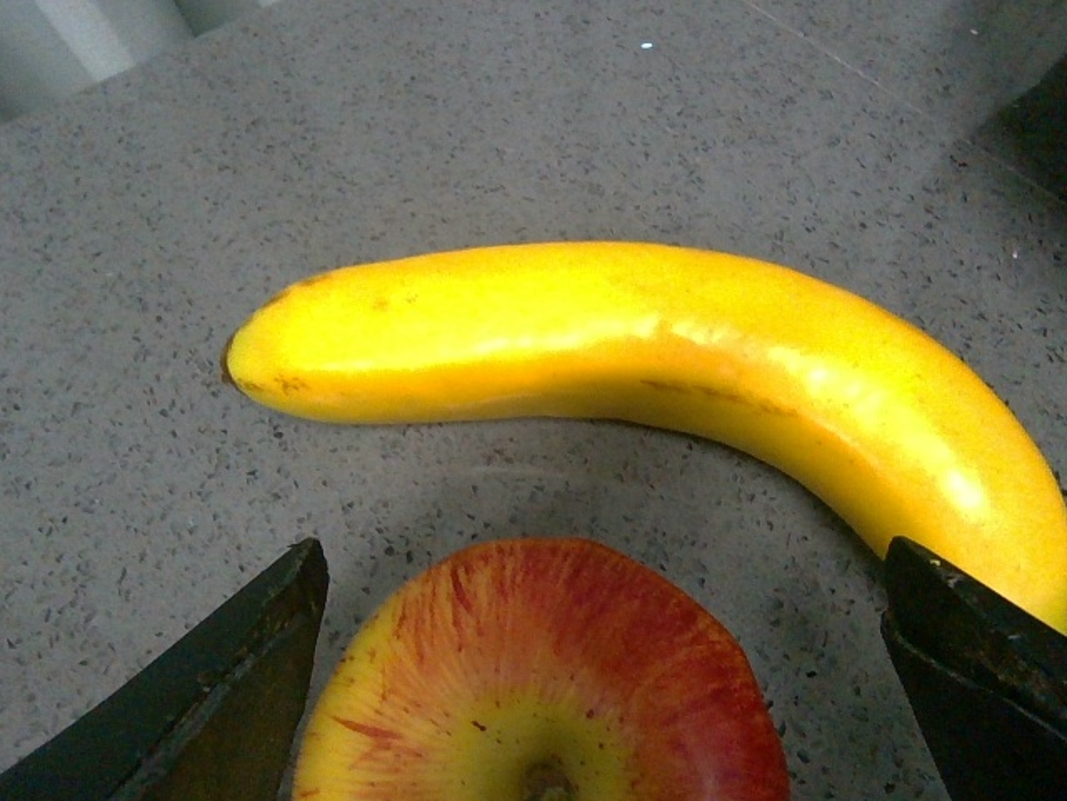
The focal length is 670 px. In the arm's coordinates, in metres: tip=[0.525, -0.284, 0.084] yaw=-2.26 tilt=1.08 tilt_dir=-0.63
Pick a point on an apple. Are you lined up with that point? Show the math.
Apple: pixel (551, 686)
Going straight down, the gripper lands at: (590, 550)
Gap right in the image ≈ -0.006 m
Gap up in the image ≈ -0.021 m
Image right, in the arm's axes = (cos(yaw), sin(yaw)) = (cos(-2.26), sin(-2.26)) = (-0.636, -0.772)
Image up, in the arm's axes = (-sin(yaw), cos(yaw)) = (0.772, -0.636)
Move = gap right × image right + gap up × image up = -0.006 × (-0.636, -0.772) + (-0.021) × (0.772, -0.636) = (-0.012, 0.018) m
Goal = tip + move = (0.525, -0.284) + (-0.012, 0.018) = (0.513, -0.266) m
Distance to move = √((-0.012)² + 0.018²) = 0.022 m
Lined up (within 0.02 m)? 0.022 ≥ 0.02, so no
